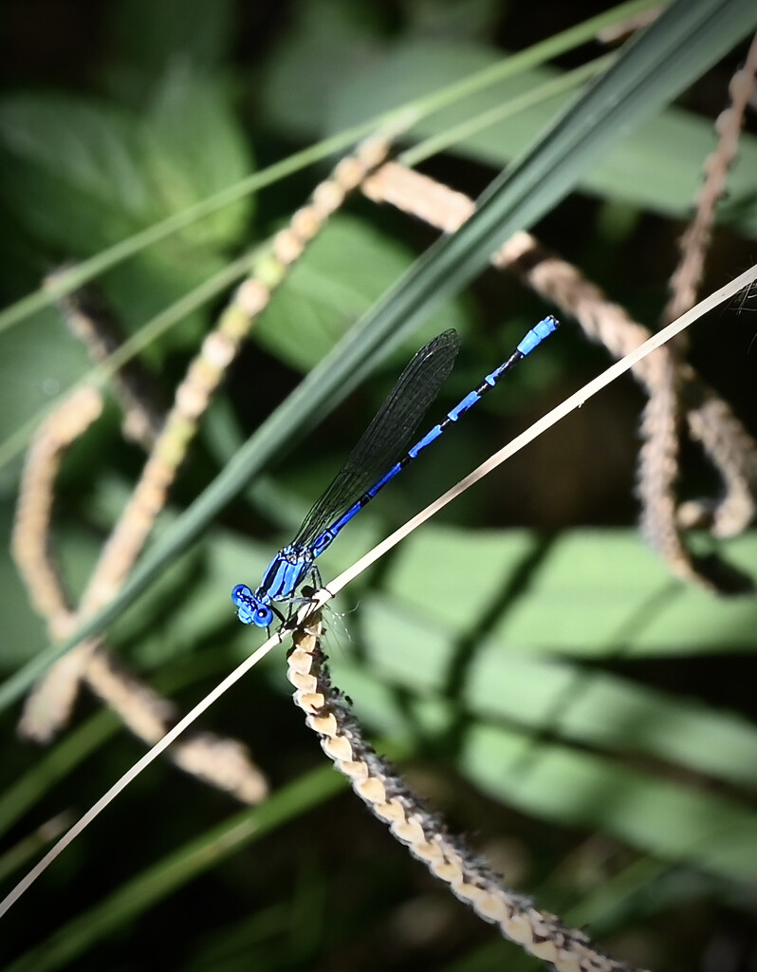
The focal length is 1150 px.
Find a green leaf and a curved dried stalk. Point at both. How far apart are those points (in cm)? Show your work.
Green leaf: pixel (338, 293), depth ≈ 11.0 cm
Curved dried stalk: pixel (148, 508), depth ≈ 10.0 cm
Difference across the image ≈ 2.6 cm
Depth difference = 11.0 − 10.0 = 1.0 cm
Straight-line distance = √(difference across the image² + depth difference²) = √(2.6² + 1.0²) = 2.8 cm
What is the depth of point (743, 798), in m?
0.107
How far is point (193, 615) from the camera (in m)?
0.116
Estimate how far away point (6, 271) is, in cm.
11.9
